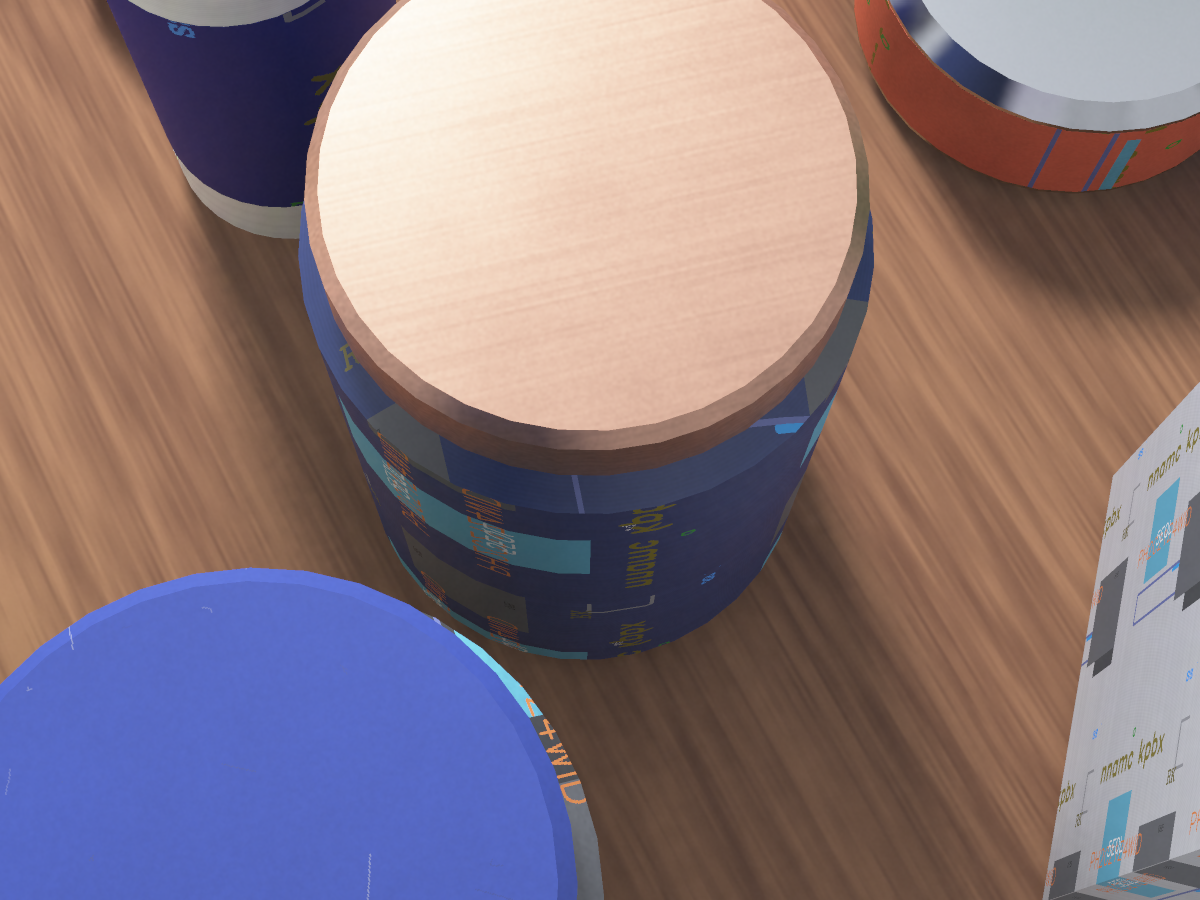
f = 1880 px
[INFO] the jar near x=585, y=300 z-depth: 24 cm
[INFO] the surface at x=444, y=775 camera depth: 20 cm
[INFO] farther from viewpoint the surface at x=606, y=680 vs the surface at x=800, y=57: the surface at x=606, y=680
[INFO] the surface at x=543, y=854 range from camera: 20 cm
